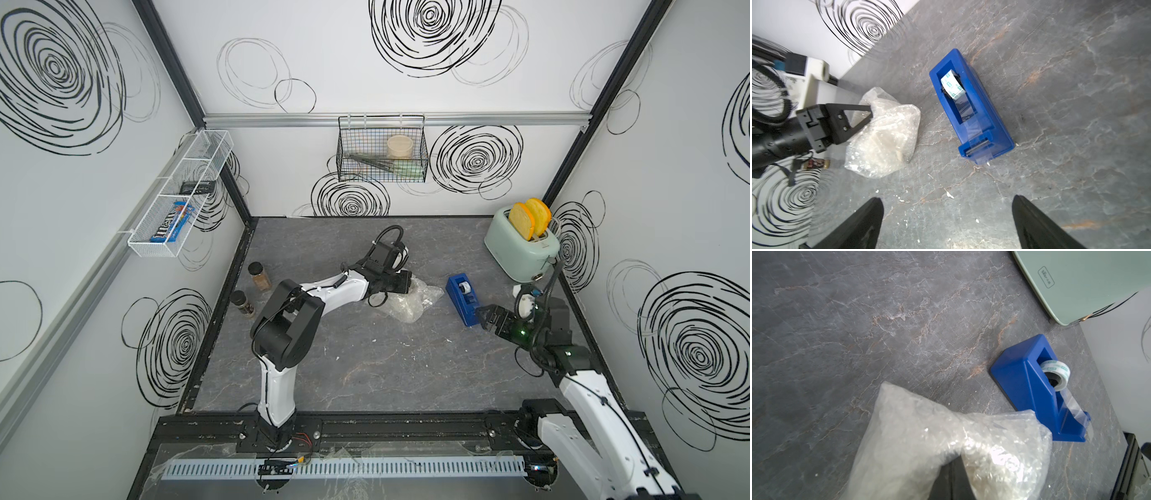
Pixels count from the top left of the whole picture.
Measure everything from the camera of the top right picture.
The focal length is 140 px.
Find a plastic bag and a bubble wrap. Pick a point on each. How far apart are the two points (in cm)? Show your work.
Plastic bag: at (884, 141), depth ≈ 24.9 cm
Bubble wrap: at (885, 120), depth ≈ 22.8 cm
Difference across the image ≈ 3.7 cm
Depth difference = 24.9 − 22.8 = 2.1 cm
Total distance = √(difference across the image² + depth difference²) = √(3.7² + 2.1²) = 4.3 cm
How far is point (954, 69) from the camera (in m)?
0.208
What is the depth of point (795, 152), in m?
0.224
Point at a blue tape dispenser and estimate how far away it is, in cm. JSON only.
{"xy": [970, 107], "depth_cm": 18.8}
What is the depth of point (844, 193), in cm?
45.1
